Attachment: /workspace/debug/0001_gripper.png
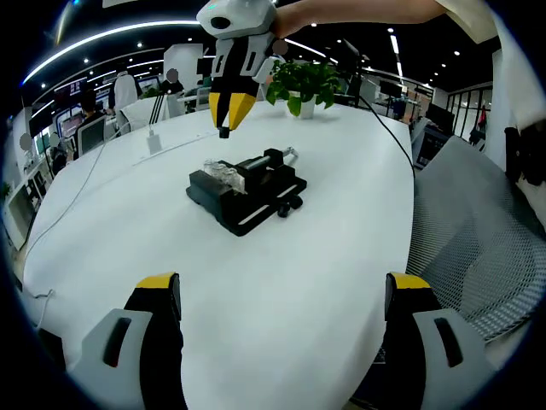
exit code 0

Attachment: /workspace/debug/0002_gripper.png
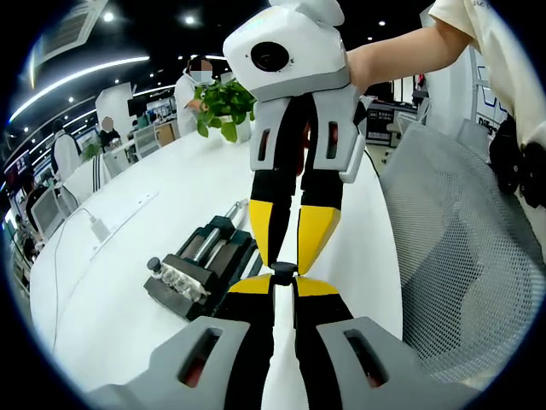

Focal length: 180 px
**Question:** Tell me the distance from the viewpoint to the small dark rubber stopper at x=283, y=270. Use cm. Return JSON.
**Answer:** {"estimate_cm": 11.5}

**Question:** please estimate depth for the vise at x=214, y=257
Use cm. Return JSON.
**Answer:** {"estimate_cm": 21.1}

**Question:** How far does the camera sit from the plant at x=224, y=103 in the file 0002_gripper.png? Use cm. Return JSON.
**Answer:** {"estimate_cm": 59.5}

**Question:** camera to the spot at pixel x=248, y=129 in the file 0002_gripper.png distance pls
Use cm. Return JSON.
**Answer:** {"estimate_cm": 71.8}

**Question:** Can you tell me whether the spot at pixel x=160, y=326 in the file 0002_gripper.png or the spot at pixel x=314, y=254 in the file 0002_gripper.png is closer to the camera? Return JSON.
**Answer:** {"estimate": "spot at pixel x=314, y=254 in the file 0002_gripper.png"}

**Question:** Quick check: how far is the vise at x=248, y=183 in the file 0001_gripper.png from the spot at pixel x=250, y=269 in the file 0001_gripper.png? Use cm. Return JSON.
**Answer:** {"estimate_cm": 10.4}

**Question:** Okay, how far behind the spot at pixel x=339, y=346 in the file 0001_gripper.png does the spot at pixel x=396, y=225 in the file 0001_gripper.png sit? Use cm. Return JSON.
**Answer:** {"estimate_cm": 12.0}

